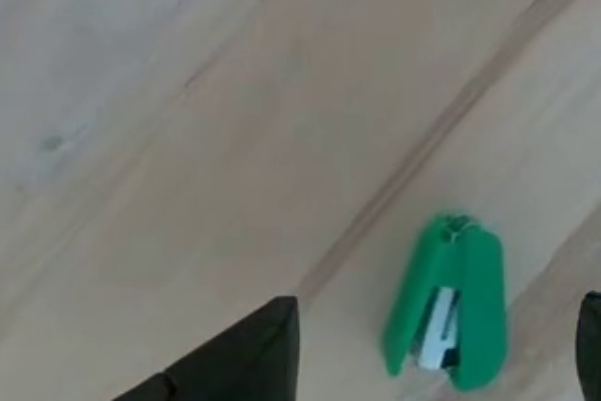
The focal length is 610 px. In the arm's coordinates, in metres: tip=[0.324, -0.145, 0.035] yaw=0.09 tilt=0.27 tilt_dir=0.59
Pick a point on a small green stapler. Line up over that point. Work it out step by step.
Small green stapler: pixel (446, 304)
Spot straight below the gripper: (380, 253)
Error right in the picture ≈ 0.011 m
Error up in the picture ≈ -0.008 m
Picture right, in the arm's axes = (cos(yaw), sin(yaw)) = (cos(0.09), sin(0.09)) = (0.996, 0.090)
Picture up, in the arm's axes = (-sin(yaw), cos(yaw)) = (-0.090, 0.996)
Move = error right * picture right + error up * picture up = 0.011 * (0.996, 0.090) + (-0.008) * (-0.090, 0.996) = (0.012, -0.007) m
Target = tip + move = (0.324, -0.145) + (0.012, -0.007) = (0.336, -0.152) m
Length of the move = sqrt(0.012^2 + (-0.007)^2) = 0.014 m
Lined up before moving (within 0.02 m)? 0.014 < 0.02, so yes
